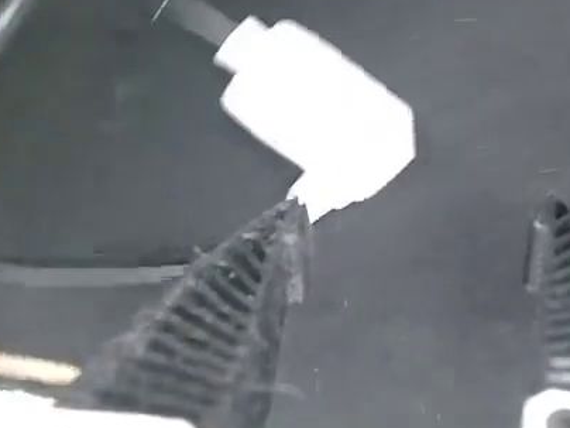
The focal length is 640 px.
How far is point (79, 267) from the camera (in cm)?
20.8
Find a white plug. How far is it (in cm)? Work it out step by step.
Position in the image: (323, 116)
Endpoints: (238, 26), (382, 188)
Apparent span = √((382 - 238)² + (188 - 26)²) = 217 px
True span ≈ 6.6 cm
Distance from the camera = focal length · true span / apparent span = 640 · 6.6 / 217 = 19.5 cm
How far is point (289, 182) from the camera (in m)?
0.201
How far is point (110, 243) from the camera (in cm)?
20.6
